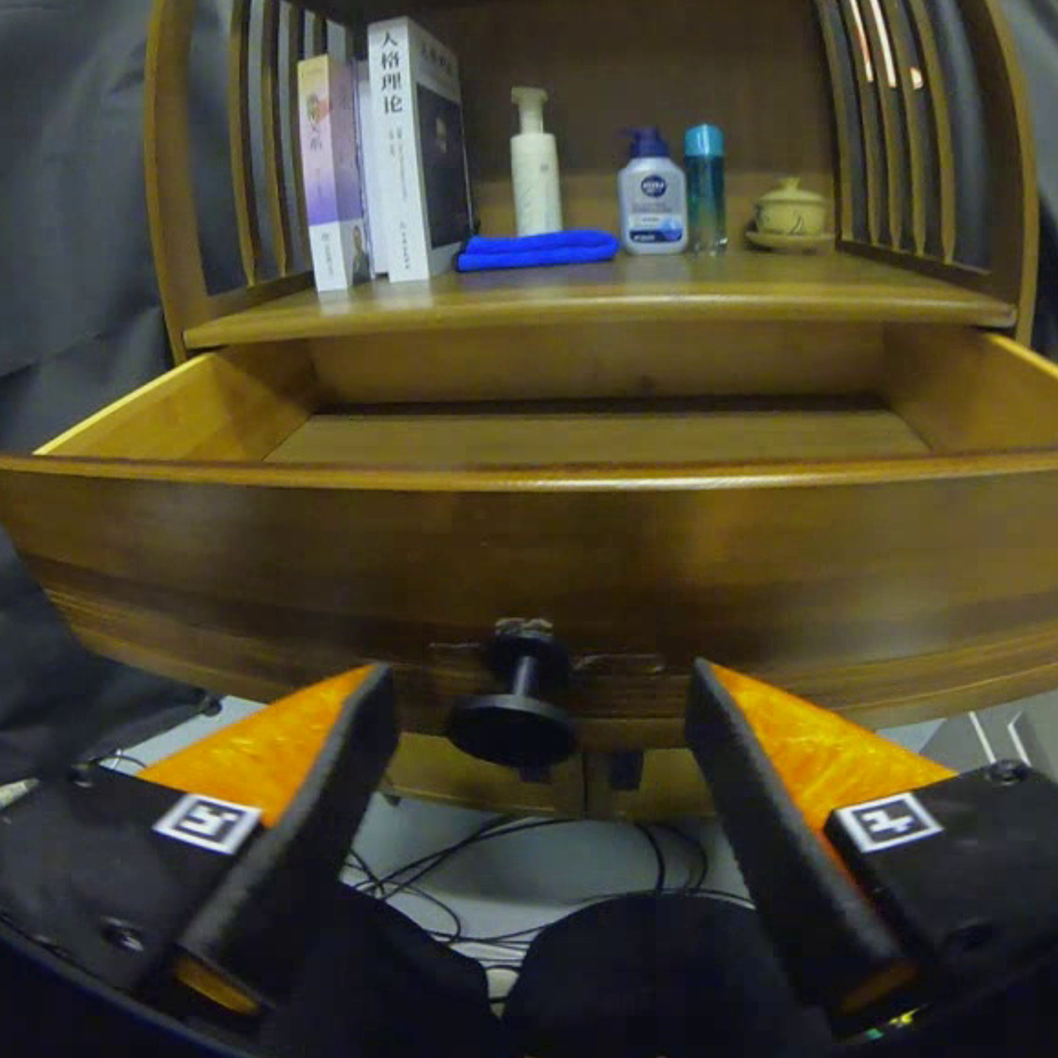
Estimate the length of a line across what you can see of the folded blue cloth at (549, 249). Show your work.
Actual span ≈ 13.7 cm
Opposite edges: (456, 255), (619, 245)
Apparent span = √((619 - 456)² + (255 - 245)²) = 163 px
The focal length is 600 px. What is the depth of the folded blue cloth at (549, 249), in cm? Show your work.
Depth = focal length × actual span / apparent span = 600 × 13.7 / 163 = 50.4 cm
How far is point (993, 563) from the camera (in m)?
0.14
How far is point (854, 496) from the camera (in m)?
0.14
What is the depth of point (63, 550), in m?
0.20
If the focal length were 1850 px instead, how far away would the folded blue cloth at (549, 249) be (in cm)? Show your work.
Depth = focal length × actual span / apparent span = 1850 × 13.7 / 163 = 155.5 cm
